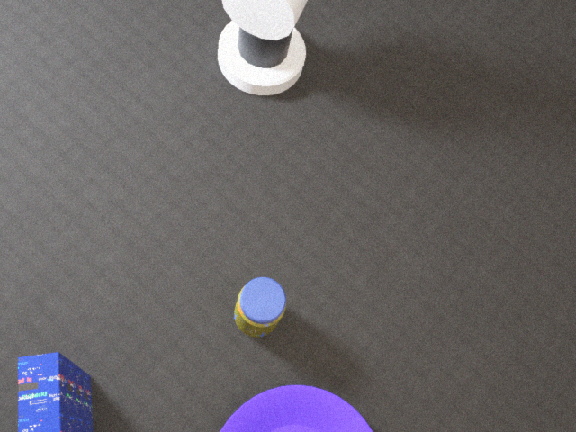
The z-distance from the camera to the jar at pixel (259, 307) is 74 centimetres.
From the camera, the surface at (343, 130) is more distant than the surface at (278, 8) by 18 centimetres.
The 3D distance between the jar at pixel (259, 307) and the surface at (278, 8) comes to 38 centimetres.
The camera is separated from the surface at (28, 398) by 57 centimetres.
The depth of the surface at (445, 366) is 84 centimetres.
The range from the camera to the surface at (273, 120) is 94 centimetres.
